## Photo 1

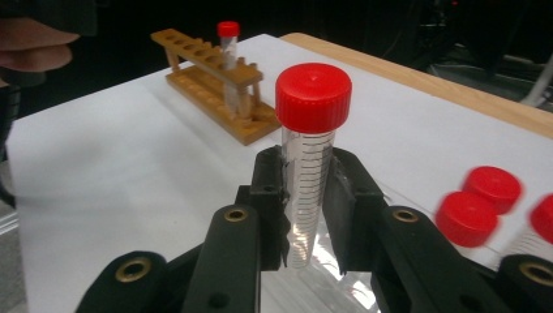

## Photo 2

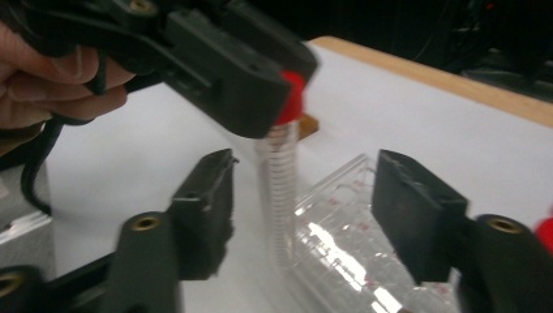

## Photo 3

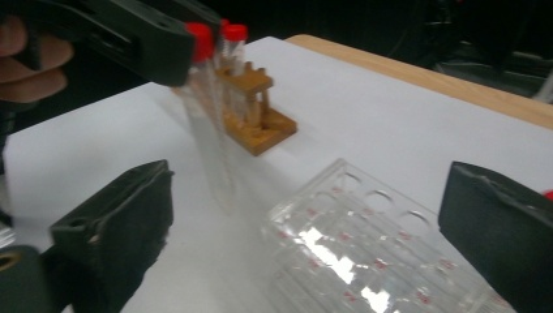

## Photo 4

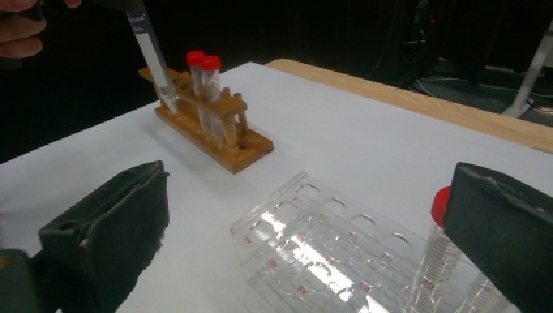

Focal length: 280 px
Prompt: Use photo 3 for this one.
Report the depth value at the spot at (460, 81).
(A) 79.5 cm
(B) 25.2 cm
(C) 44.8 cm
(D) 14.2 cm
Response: (C)

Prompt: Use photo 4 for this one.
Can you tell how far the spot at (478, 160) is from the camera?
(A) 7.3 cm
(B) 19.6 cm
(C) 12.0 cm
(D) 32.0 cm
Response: (D)

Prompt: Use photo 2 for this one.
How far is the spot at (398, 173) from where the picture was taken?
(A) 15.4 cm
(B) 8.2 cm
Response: (B)

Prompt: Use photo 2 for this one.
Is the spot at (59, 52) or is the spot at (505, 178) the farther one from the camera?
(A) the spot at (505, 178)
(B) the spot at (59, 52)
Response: (A)

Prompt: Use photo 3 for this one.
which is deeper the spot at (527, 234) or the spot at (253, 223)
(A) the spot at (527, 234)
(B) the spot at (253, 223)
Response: (B)

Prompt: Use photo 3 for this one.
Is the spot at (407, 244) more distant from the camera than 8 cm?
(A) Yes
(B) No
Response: (A)

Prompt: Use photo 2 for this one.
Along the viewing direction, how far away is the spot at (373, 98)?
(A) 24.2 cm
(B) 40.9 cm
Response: (B)

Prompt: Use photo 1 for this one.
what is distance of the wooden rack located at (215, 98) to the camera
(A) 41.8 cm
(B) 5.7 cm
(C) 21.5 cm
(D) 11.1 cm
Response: (A)

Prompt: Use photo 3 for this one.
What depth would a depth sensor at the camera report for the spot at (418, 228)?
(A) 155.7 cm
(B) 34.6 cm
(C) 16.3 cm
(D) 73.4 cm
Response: (C)

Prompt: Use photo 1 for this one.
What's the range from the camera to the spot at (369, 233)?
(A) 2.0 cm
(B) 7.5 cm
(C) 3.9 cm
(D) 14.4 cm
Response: (B)

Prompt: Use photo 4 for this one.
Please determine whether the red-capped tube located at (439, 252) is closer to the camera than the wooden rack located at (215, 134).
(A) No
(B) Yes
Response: (B)

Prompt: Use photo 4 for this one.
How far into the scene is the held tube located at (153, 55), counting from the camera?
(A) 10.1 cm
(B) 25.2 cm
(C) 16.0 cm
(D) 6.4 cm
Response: (B)

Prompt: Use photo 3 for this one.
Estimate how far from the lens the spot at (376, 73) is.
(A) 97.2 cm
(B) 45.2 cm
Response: (B)

